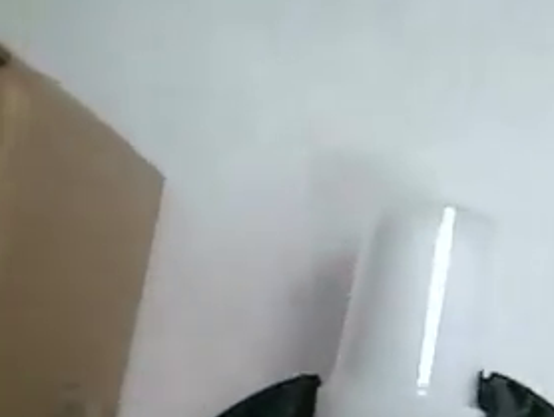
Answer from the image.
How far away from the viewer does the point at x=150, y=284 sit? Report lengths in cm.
14.3
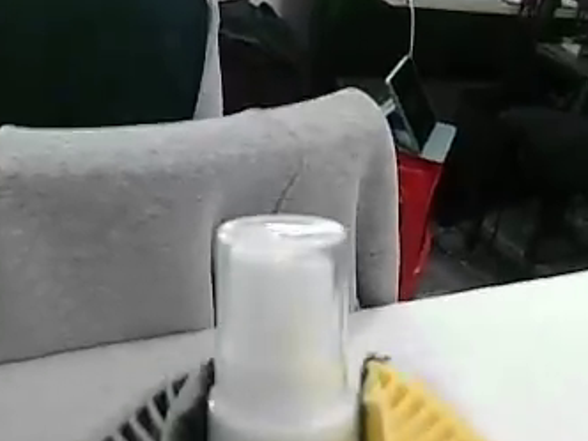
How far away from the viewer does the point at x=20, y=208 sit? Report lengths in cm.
52.7
